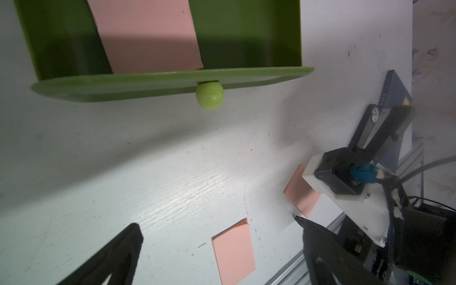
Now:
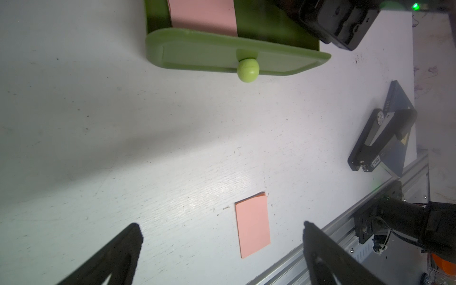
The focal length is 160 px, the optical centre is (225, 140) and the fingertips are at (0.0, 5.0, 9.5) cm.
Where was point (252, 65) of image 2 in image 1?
[213, 92]
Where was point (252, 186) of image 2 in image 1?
[231, 215]
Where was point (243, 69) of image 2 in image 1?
[202, 96]
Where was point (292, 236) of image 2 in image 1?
[279, 256]
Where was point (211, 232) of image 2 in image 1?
[187, 274]
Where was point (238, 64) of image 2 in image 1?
[197, 88]
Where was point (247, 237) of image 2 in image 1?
[229, 270]
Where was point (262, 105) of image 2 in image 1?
[238, 123]
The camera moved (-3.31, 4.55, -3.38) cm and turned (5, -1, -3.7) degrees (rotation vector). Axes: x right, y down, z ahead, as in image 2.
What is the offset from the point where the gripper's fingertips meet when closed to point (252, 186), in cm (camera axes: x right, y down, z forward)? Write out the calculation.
Match in image 1: (231, 215)
Lens distortion: small
Corrected for the turn = (231, 215) rotated by (-5, 1, 3.7) degrees = (229, 233)
Shift in y = 233 − 186 = 47 px
Pixels from centre = 233 − 140 = 93 px
Depth = (focal length × move down − pixels from centre × move ahead) ÷ shift = (160 × 4.55 − 93 × (-3.38)) ÷ 47 = (728 − (-314.34)) ÷ 47 = 1042.34 ÷ 47 = 22.2 cm
Right of the camera ≈ 3.7 cm
Down from the camera ≈ 5.9 cm
From the fingertips = (right, down, depth) − fingertips = (3.7, 5.9, 22.2) − (0.0, 5.0, 9.5) = (3.7, 0.9, 12.7) cm
Would the fingertips close on that exact spot? no
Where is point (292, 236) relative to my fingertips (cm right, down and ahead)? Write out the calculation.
Match in image 1: (279, 256)
Lens distortion: small
Corrected for the turn = (279, 256) rotated by (-5, 1, 3.7) degrees = (278, 283)
Shift in y = 283 − 236 = 47 px
Pixels from centre = 283 − 140 = 143 px
Depth = (focal length × move down − pixels from centre × move ahead) ÷ shift = (160 × 4.55 − 143 × (-3.38)) ÷ 47 = (728 − (-483.34)) ÷ 47 = 1211.34 ÷ 47 = 25.8 cm
Right of the camera ≈ 10.8 cm
Down from the camera ≈ 14.6 cm
From the fingertips = (right, down, depth) − fingertips = (10.8, 14.6, 25.8) − (0.0, 5.0, 9.5) = (10.8, 9.6, 16.3) cm
Would the fingertips close on that exact spot? no
